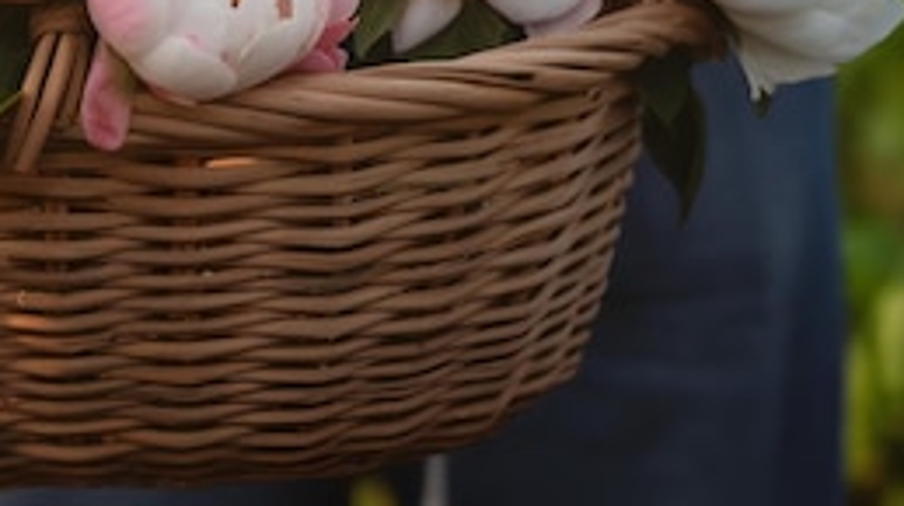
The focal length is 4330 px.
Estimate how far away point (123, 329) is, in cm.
148.6
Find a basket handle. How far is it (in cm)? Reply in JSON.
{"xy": [50, 82], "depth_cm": 144.7}
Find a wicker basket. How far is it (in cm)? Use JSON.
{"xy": [113, 270], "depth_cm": 147.4}
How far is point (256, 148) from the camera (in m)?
1.459
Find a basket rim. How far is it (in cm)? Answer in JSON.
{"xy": [172, 120], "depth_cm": 144.6}
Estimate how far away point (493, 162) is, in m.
1.478
